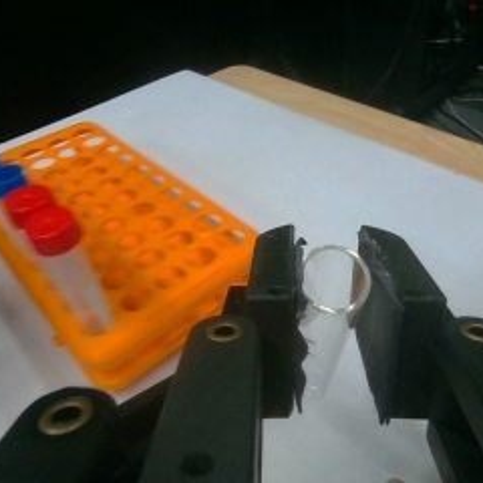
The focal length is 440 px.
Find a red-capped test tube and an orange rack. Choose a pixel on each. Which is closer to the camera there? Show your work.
Red-capped test tube: pixel (53, 232), depth ~ 17.2 cm
Orange rack: pixel (166, 246), depth ~ 27.0 cm
Comparison: 17.2 < 27.0
Answer: red-capped test tube
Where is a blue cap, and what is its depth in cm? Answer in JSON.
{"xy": [7, 178], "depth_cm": 19.9}
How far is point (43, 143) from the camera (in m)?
0.371
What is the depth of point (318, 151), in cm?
43.3
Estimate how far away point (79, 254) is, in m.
0.186
